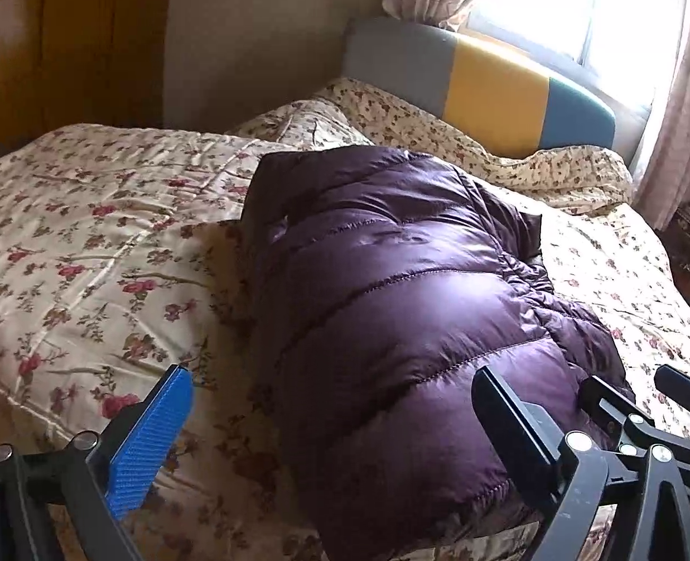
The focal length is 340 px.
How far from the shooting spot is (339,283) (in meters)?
0.188

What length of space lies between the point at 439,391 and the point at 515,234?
201 mm

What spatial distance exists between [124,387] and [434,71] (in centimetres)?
118.6

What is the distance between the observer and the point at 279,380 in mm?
179

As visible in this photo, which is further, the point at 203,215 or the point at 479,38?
the point at 479,38

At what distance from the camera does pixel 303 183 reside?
0.935 feet

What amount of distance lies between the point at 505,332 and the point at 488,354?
23 mm

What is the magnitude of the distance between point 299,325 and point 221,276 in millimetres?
144

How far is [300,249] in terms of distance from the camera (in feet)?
0.723

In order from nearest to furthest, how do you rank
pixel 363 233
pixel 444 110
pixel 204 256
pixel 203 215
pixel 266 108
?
1. pixel 363 233
2. pixel 204 256
3. pixel 203 215
4. pixel 444 110
5. pixel 266 108

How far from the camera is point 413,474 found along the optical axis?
4.31 inches

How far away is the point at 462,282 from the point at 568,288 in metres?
0.346

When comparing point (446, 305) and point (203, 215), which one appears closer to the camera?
point (446, 305)

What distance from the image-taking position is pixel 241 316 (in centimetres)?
26.5

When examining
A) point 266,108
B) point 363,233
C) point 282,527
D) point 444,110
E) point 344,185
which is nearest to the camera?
point 282,527

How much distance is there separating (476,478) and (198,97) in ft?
5.952

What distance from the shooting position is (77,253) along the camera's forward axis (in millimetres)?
284

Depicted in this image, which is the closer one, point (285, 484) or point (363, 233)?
point (285, 484)

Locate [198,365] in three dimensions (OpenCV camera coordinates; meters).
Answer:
(-0.102, 0.060, 0.222)

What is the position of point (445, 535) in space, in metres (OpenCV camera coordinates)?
(0.037, 0.091, 0.095)

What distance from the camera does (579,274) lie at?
1.520ft

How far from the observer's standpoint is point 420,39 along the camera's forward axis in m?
0.940

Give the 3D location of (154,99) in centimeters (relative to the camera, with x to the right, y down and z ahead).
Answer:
(-96.4, -92.1, 138.4)
